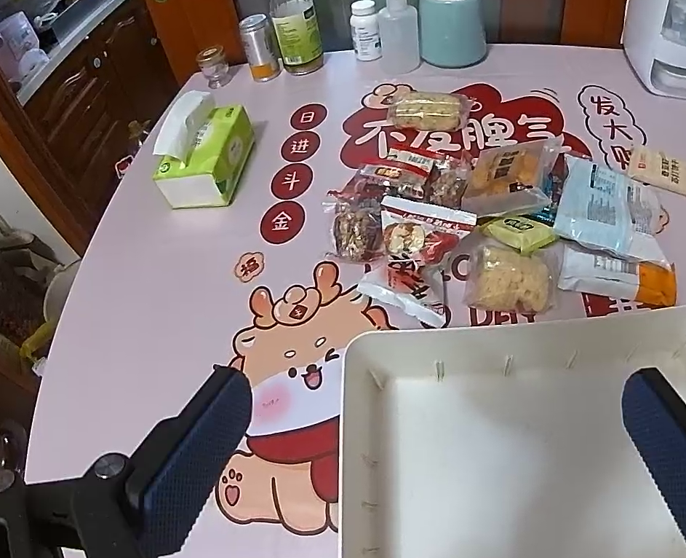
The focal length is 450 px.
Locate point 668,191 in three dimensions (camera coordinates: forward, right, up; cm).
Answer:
(43.9, 39.9, 10.5)

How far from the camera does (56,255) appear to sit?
1.398 metres

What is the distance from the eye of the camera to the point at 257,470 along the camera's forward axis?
1.232ft

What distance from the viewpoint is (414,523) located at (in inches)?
12.73

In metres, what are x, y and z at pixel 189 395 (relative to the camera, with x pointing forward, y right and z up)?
(0.429, -0.160, -0.118)

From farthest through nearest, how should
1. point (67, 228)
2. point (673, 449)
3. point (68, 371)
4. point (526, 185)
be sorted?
point (67, 228)
point (68, 371)
point (526, 185)
point (673, 449)

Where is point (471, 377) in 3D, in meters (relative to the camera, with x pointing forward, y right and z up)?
(0.377, 0.111, -0.088)

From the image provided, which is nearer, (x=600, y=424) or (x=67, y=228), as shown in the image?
(x=600, y=424)

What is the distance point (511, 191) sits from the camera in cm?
41.5

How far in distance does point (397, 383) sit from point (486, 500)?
0.129 m

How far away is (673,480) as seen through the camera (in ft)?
0.225

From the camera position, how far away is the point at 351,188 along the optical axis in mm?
533

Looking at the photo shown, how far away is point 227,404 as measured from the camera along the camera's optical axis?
0.106 metres

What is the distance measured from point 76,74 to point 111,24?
0.297 m

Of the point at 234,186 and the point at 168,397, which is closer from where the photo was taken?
the point at 168,397

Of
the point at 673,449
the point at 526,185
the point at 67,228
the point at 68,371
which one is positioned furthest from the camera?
the point at 67,228

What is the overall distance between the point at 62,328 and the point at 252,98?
46.5cm

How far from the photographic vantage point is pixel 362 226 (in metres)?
0.458

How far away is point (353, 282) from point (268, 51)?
18.23 inches

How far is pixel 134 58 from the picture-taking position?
1569 mm

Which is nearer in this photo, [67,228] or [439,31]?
[439,31]

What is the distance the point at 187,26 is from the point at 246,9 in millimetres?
131

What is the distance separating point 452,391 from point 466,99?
40.2cm
